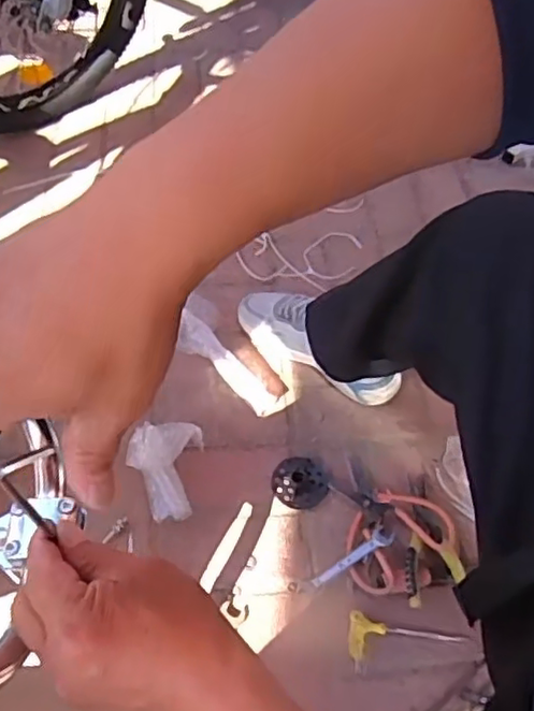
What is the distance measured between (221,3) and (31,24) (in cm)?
71.6

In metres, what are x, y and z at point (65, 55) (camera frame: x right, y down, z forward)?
(-0.377, -0.559, 1.196)

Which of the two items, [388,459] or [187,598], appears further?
[388,459]

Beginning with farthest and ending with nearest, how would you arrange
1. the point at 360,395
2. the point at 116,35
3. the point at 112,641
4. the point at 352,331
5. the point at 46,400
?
the point at 116,35 > the point at 360,395 > the point at 352,331 > the point at 112,641 > the point at 46,400

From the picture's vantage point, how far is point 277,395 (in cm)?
98.8

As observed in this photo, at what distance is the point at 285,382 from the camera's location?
1.01m

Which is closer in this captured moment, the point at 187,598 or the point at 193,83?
the point at 187,598

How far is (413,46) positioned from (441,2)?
0.75 inches

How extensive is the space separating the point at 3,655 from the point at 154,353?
0.658 ft

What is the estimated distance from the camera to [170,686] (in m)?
0.33

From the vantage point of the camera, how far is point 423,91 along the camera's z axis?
0.883ft

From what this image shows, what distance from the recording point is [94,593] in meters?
0.34

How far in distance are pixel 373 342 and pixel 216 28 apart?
103.7cm

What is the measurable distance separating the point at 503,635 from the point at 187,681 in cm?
24.5

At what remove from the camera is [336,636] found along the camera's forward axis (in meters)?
0.82

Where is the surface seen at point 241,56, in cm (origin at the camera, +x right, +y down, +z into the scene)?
(-6.1, -68.7, 149.1)

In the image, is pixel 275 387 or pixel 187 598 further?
pixel 275 387

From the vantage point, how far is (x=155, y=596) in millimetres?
347

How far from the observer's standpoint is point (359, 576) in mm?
843

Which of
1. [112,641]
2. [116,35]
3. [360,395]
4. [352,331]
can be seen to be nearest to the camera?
[112,641]

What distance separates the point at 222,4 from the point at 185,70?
330 mm

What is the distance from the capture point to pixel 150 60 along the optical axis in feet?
4.80

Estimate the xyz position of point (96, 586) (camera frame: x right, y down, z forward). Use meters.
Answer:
(-0.091, 0.123, 0.347)
